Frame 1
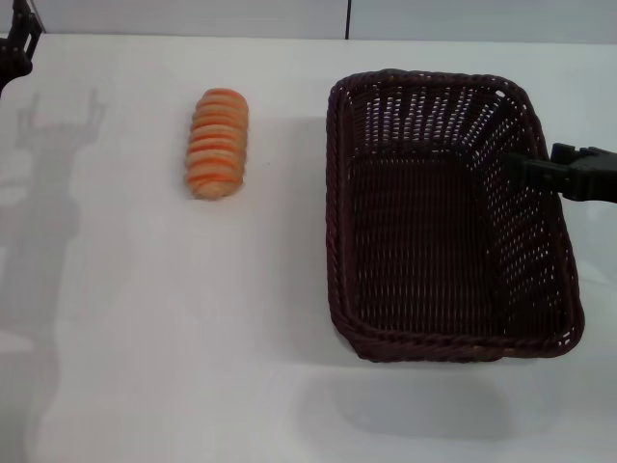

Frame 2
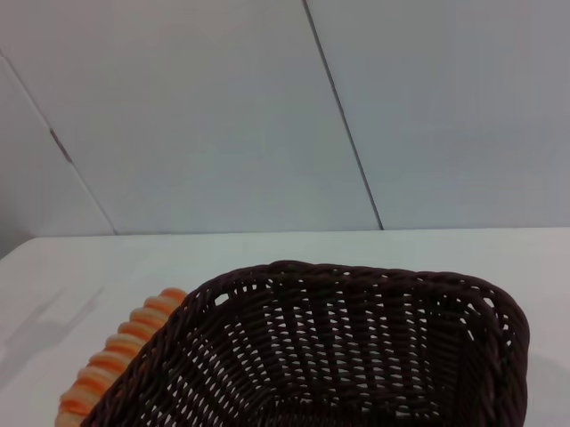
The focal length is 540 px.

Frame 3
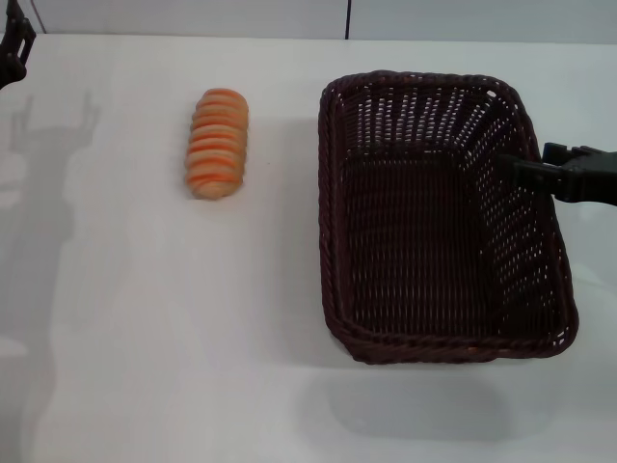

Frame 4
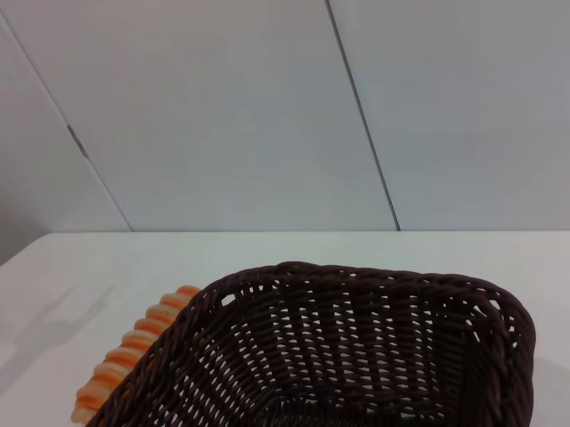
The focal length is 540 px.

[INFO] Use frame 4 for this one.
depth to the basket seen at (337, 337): 311 millimeters
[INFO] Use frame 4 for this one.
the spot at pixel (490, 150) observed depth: 380 millimeters
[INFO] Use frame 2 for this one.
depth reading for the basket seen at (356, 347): 300 millimeters
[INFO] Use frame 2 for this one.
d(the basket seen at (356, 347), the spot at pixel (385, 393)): 34 millimeters
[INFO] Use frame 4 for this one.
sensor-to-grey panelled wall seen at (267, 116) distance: 447 millimeters
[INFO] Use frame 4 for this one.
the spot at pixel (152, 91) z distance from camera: 487 millimeters
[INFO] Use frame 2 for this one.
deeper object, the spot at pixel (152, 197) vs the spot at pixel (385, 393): The spot at pixel (152, 197)
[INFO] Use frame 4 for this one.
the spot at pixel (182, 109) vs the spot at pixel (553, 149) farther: The spot at pixel (182, 109)
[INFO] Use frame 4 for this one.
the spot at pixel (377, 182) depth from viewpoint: 445 millimeters
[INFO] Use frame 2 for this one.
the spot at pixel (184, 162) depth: 529 millimeters
